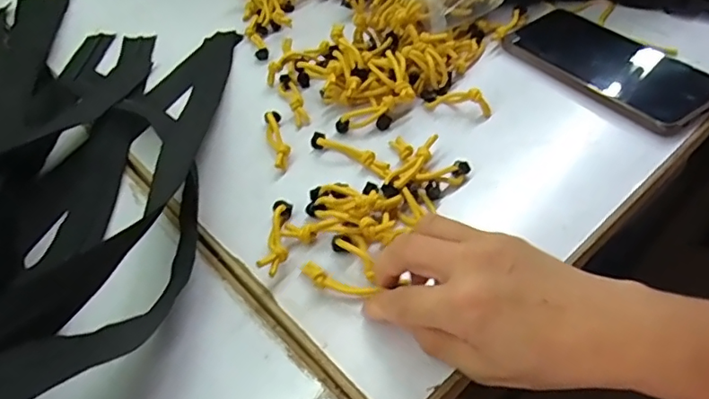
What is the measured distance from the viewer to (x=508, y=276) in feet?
0.800

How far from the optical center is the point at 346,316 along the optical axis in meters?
0.301

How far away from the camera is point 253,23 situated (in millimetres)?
520

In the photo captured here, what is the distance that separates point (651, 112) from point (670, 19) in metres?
0.149

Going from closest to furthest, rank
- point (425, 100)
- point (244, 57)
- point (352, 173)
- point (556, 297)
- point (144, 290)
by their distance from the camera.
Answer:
point (556, 297), point (144, 290), point (352, 173), point (425, 100), point (244, 57)

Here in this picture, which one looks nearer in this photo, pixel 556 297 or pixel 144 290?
pixel 556 297

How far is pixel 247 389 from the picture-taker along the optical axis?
0.286m

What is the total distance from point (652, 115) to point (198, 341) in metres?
0.336

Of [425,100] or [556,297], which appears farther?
[425,100]

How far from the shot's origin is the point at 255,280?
0.328 metres

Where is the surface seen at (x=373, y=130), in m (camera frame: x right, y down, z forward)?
(0.015, -0.053, 0.410)

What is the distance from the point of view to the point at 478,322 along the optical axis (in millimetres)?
237

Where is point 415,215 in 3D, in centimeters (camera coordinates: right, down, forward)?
(3.9, 1.0, 34.3)

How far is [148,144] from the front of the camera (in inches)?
16.68

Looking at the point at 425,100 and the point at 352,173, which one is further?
the point at 425,100

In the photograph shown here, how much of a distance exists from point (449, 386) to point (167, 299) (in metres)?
0.176

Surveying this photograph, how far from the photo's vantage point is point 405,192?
0.348 meters

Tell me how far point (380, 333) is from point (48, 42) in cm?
48.0

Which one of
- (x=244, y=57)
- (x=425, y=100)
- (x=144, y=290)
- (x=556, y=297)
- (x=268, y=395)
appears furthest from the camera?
(x=244, y=57)

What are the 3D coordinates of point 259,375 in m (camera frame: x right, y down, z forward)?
(-0.051, 0.095, 0.291)

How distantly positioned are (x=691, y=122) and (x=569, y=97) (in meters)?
0.086

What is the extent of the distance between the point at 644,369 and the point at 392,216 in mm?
165

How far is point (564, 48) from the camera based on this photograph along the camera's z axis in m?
0.462
